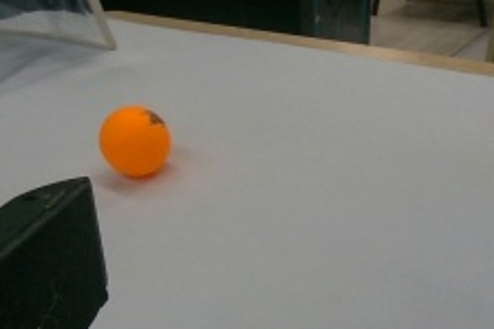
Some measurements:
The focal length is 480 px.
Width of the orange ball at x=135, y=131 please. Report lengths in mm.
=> 39
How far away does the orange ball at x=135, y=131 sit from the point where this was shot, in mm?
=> 265
